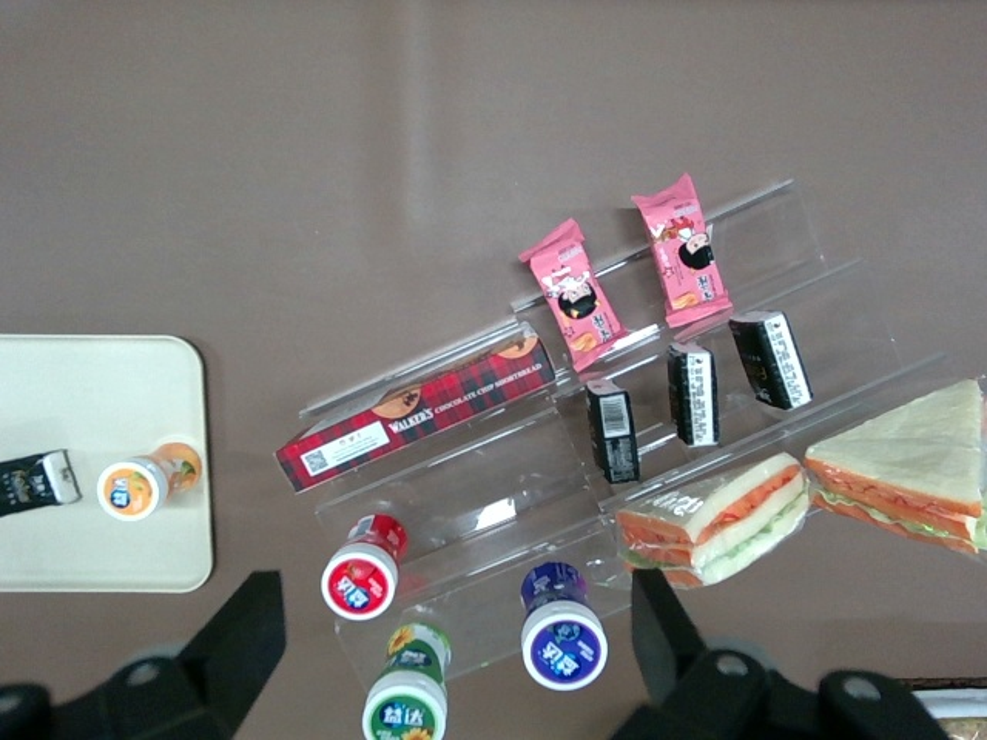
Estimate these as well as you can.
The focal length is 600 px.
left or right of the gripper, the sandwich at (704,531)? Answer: right
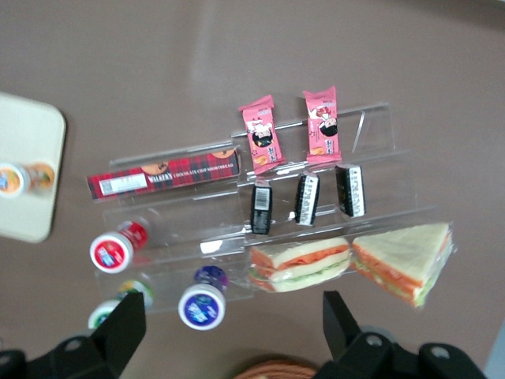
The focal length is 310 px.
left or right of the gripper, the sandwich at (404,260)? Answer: right
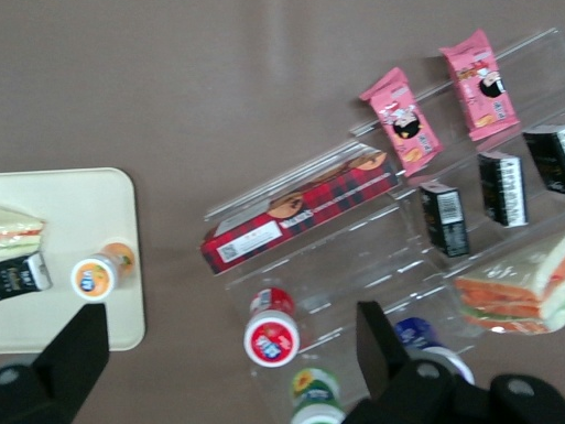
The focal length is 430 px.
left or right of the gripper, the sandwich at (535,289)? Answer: right
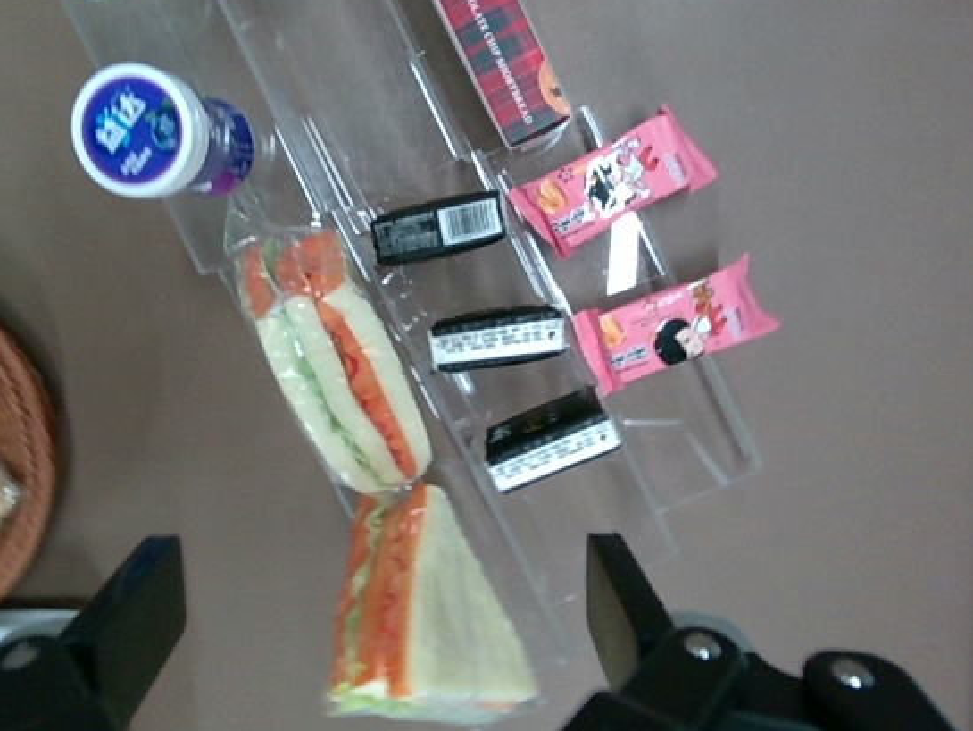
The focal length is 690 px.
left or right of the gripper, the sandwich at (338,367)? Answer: left
